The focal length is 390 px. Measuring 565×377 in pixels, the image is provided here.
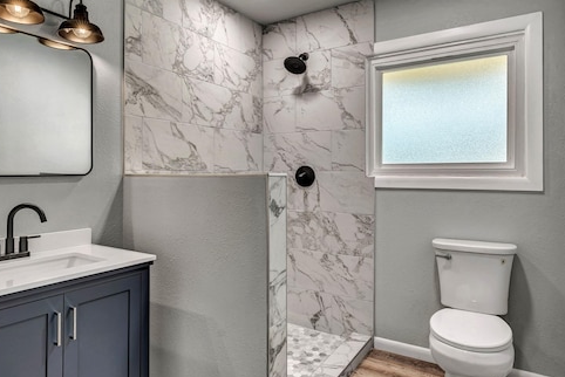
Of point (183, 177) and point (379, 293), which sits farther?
point (379, 293)

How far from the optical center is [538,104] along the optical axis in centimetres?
228

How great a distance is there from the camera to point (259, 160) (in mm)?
3308

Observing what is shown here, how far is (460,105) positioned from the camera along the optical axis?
2600mm

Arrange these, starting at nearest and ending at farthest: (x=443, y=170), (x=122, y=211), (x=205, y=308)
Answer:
(x=205, y=308) → (x=122, y=211) → (x=443, y=170)

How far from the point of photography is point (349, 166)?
9.57 feet

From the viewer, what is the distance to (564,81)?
220 cm

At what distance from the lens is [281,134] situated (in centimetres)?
326

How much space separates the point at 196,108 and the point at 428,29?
1669 mm

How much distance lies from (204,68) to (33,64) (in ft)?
3.76

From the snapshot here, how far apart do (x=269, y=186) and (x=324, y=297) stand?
5.58 ft

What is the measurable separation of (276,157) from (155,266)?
1.54 metres

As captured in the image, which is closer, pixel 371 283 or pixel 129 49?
pixel 129 49

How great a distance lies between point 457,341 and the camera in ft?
6.24

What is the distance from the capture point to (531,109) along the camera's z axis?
2.30 m

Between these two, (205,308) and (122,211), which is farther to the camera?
(122,211)

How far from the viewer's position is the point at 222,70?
2912 millimetres

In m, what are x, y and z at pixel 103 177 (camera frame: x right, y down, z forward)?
(-0.98, -0.06, 2.13)

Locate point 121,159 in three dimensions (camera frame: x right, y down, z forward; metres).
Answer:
(-0.92, -0.17, 2.22)

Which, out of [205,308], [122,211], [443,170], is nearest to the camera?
[205,308]

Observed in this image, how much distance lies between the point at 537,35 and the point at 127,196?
2558 mm

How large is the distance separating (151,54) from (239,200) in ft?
4.11

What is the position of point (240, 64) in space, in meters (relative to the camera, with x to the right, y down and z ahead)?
(-0.33, -0.99, 3.10)
